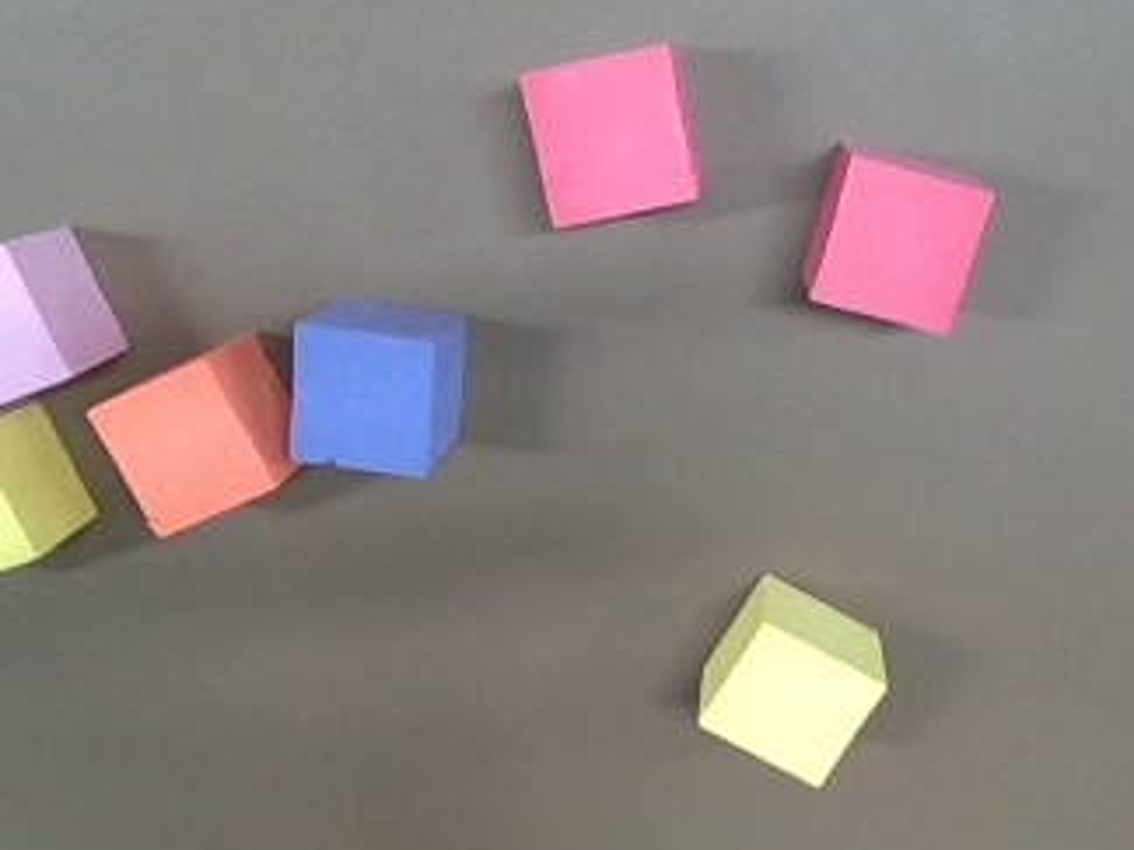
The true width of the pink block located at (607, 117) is 0.060 m.
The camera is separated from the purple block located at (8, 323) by 0.551 m.
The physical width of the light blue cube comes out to 0.070 m.
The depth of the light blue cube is 0.554 m.
